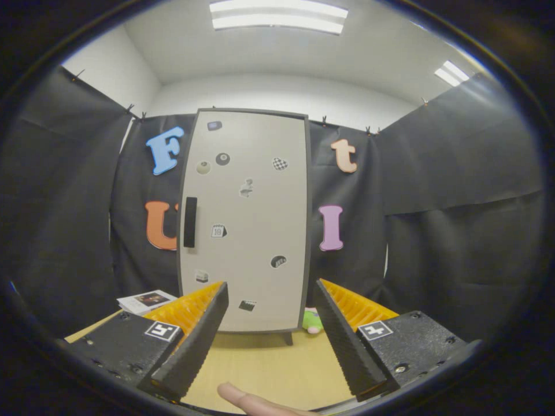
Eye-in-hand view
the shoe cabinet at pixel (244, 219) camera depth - 51.3 centimeters.
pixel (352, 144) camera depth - 128.6 centimeters.
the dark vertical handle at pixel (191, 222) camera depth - 47.5 centimeters.
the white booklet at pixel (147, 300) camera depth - 53.5 centimeters.
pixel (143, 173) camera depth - 96.7 centimeters.
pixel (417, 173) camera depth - 91.9 centimeters.
